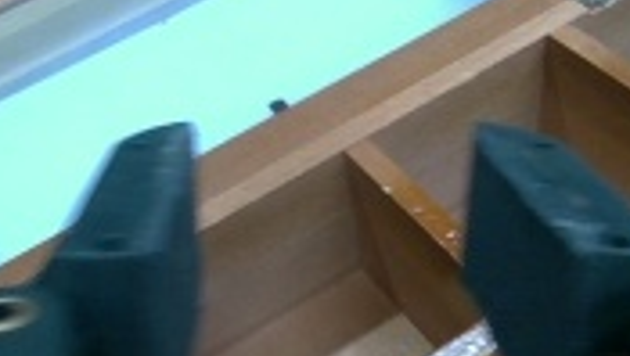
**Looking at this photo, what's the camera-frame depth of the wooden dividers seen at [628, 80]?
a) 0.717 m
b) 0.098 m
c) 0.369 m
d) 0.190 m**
d

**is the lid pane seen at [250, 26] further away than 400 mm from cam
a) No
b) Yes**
a

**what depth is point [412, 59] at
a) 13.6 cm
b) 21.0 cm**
b

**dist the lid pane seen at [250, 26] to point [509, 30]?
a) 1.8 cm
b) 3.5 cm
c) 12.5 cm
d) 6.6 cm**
c

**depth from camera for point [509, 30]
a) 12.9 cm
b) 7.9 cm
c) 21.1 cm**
c

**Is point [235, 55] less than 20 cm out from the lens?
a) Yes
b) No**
b

